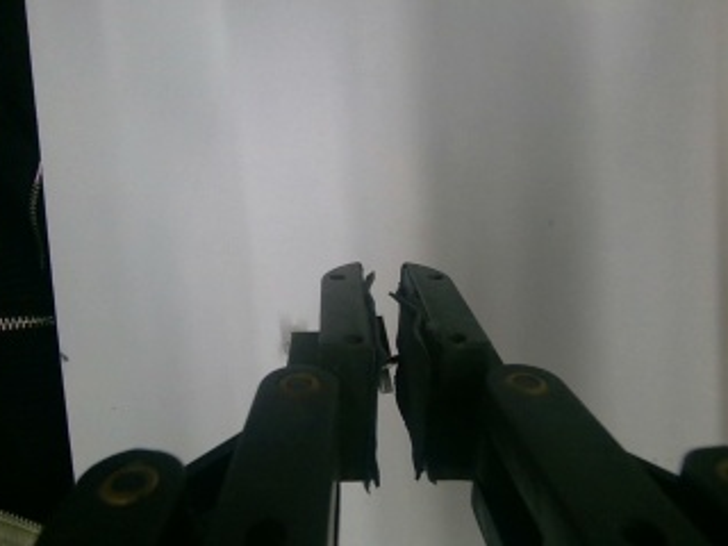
### the camera and the spot at pixel (456,121) less than 5.9 in apart? (Y/N)
N

### Give the depth of the spot at pixel (296,260) relative to the camera.
7.9 in

### How far from the camera would you say the spot at pixel (51,362) is?
9.1 in

